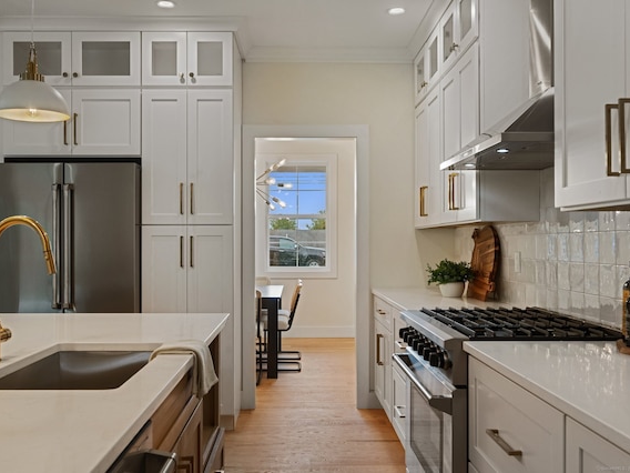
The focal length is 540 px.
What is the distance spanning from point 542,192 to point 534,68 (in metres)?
0.78

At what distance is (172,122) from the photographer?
3.64 meters

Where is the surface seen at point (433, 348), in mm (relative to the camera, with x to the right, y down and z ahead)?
(475, 449, 2181)

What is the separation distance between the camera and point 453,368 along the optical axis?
1.98 meters

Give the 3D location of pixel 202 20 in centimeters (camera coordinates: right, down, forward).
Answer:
(-76, -146, 361)

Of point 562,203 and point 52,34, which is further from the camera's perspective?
point 52,34

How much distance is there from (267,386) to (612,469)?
3.91m

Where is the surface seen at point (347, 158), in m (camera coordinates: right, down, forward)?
(0.43, -1.04, 7.16)

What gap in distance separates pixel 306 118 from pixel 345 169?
2.99 meters

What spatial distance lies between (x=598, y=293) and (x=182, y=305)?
2494 millimetres

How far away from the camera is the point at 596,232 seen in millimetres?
2297

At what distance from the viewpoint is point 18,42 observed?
3.61 metres

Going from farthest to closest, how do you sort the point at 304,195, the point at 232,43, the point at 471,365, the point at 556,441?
the point at 304,195, the point at 232,43, the point at 471,365, the point at 556,441

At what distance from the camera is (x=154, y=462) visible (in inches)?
45.6

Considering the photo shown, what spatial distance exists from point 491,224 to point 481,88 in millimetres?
1051

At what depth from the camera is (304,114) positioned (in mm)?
4218

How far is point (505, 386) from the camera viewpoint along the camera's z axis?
161cm

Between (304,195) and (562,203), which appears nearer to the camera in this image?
(562,203)

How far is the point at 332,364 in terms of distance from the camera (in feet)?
18.5

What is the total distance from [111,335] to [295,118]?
8.63 ft

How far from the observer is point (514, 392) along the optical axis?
5.04 feet

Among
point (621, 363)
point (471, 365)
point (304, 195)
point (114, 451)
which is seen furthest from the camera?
point (304, 195)

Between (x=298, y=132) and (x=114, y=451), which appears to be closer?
(x=114, y=451)
